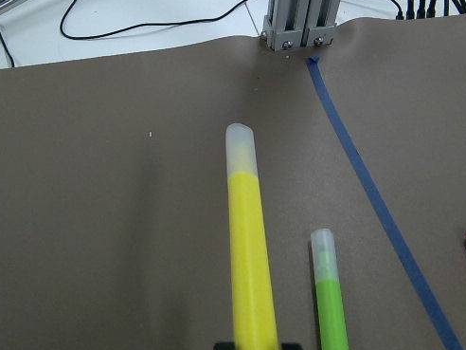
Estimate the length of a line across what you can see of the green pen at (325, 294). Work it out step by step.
Physical size ≈ 1.5 cm
Endpoints: (316, 296), (340, 293)
Apparent size = √((340 − 316)² + (296 − 293)²) = 24 px
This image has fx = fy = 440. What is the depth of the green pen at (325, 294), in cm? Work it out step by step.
Depth = focal length × physical size ÷ apparent size = 440 × 1.5 ÷ 24 = 27.5 cm
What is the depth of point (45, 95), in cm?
40.1
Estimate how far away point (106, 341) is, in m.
0.264
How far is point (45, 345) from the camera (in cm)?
26.3
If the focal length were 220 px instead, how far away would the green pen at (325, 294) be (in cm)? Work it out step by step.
Depth = focal length × physical size ÷ apparent size = 220 × 1.5 ÷ 24 = 13.8 cm
